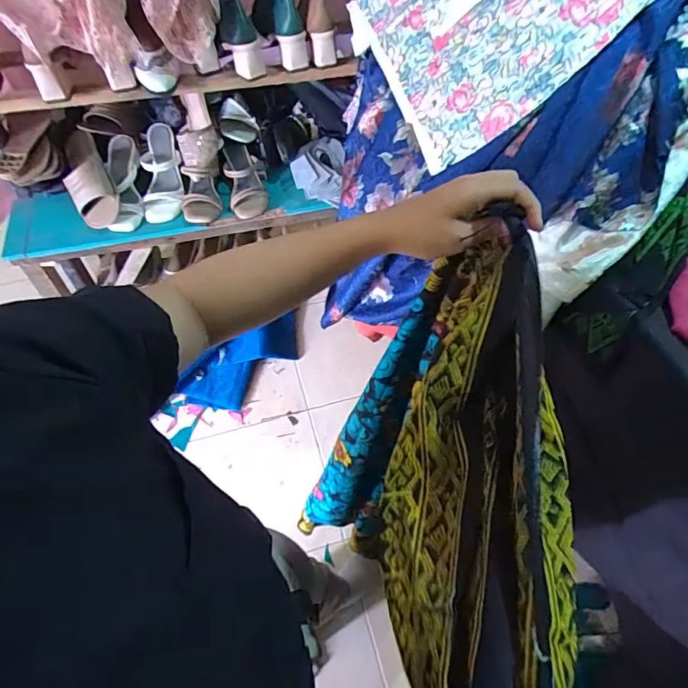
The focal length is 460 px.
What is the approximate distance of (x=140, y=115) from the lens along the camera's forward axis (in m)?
1.118

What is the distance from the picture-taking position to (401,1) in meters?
0.791

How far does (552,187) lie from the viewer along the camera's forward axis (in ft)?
2.050

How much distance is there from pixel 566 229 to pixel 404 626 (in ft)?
1.757

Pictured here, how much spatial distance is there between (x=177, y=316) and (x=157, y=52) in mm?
741

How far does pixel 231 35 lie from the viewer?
85.8 centimetres

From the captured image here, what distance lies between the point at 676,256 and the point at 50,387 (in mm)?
691

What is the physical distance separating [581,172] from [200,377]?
123.3 centimetres

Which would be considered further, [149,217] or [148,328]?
[149,217]

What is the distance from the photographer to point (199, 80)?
93.1 cm

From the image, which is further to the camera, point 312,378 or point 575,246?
point 312,378

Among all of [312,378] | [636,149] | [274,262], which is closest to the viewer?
[274,262]

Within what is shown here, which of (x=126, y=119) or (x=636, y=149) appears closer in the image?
(x=636, y=149)

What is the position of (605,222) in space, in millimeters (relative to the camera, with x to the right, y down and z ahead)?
(349, -162, 612)

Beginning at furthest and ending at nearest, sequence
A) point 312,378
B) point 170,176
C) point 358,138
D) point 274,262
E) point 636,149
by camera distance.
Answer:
point 312,378 → point 170,176 → point 358,138 → point 636,149 → point 274,262

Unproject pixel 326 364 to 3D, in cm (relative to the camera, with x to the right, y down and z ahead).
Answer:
(-5.9, 6.9, 156.0)

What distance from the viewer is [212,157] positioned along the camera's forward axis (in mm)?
1025

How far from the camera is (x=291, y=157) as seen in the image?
108.3 centimetres

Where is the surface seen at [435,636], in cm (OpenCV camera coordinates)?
(6.0, 19.3, 30.2)

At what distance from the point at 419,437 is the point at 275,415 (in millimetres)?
1138

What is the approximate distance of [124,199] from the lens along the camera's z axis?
1.082 metres

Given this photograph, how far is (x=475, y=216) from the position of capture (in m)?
0.375

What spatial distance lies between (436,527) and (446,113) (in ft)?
1.957
